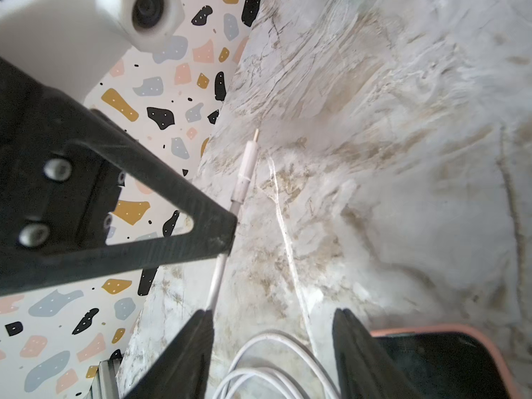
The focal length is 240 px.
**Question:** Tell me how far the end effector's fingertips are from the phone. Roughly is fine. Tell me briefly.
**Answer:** Roughly 3 in.

